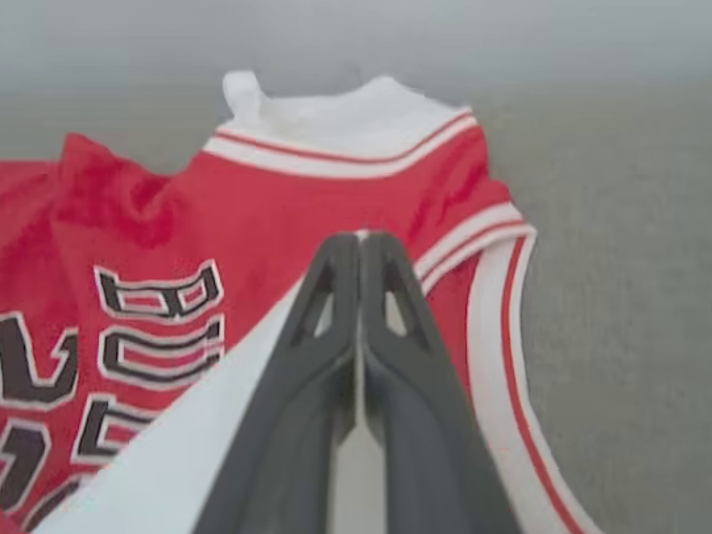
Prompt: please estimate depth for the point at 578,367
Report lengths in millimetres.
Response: It's about 274 millimetres away.

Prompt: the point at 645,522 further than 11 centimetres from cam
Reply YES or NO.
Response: YES

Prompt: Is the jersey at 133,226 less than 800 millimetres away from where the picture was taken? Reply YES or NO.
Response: YES

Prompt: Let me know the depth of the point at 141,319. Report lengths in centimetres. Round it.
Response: Close to 33 centimetres.

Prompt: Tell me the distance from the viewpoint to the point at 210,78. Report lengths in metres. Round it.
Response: 0.55 metres or so.

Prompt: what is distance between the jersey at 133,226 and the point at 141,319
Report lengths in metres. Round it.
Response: I get 0.07 metres.

